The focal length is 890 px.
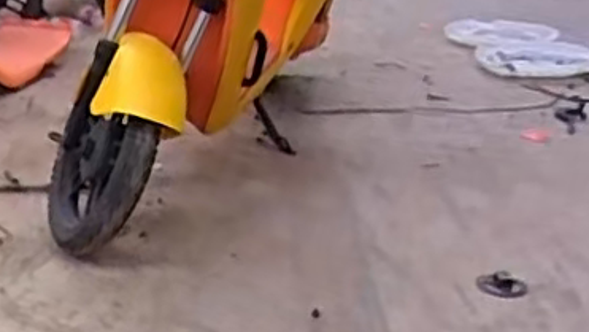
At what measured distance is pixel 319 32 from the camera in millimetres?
2560

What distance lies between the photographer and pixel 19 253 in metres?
1.581

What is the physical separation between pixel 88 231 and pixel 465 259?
0.697 meters

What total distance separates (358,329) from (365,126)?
1.019m

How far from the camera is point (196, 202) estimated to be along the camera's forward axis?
179.1 cm

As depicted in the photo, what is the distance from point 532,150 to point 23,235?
4.351 ft

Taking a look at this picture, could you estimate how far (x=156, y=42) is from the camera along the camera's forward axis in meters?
1.595

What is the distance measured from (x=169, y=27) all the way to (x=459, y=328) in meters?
0.731

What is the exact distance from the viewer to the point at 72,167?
162.9cm

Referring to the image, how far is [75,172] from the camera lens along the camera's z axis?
163.1cm

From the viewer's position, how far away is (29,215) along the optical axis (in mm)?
1723

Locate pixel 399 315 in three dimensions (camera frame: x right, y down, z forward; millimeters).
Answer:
(170, 248, 1495)

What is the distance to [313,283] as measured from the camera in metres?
1.557

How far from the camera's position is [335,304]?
4.908ft

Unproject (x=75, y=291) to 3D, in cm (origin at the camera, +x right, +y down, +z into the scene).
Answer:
(-37.0, 21.2, 146.3)

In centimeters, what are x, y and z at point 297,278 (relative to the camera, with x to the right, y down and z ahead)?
(0.4, 20.3, 160.2)
